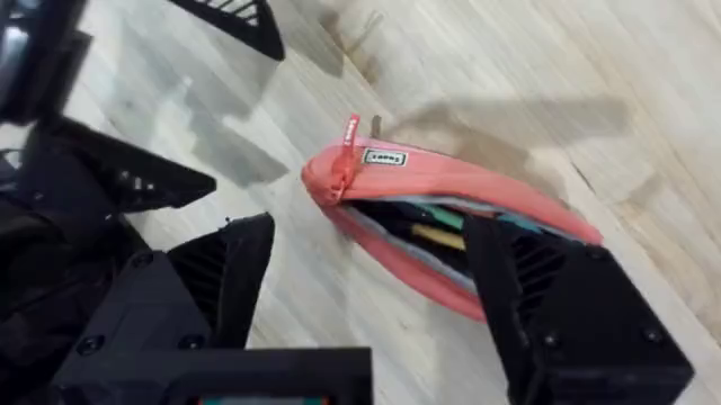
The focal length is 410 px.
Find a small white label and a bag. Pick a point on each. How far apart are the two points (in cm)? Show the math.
Small white label: at (376, 156), depth: about 33.5 cm
Bag: at (394, 191), depth: about 28.7 cm
Offset in the image plane: about 3.1 cm
Depth offset = 33.5 - 28.7 = 4.8 cm
Total distance = sqrt(offset in the image plane^2 + depth offset^2) = sqrt(3.1^2 + 4.8^2) = 5.7 cm
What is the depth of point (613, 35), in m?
0.326
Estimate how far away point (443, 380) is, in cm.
40.1
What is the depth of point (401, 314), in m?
0.398
